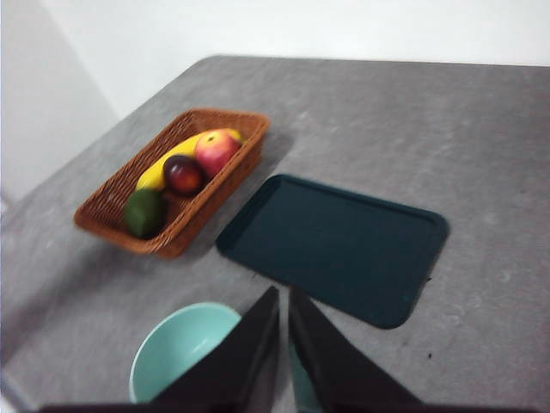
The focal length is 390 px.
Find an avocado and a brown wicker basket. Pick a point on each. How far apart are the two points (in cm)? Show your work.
Avocado: pixel (143, 212), depth ≈ 54.3 cm
Brown wicker basket: pixel (220, 194), depth ≈ 56.9 cm
Difference in the image plane ≈ 10.6 cm
Depth difference = 56.9 - 54.3 = 2.6 cm
Distance = sqrt(difference in the image plane^2 + depth difference^2) = sqrt(10.6^2 + 2.6^2) = 10.9 cm
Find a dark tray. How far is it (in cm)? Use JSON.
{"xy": [334, 245], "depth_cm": 48.0}
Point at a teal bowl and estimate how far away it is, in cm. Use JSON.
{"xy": [175, 348], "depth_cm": 41.0}
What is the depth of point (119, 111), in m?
1.339
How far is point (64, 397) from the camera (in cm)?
43.5
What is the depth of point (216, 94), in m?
0.853
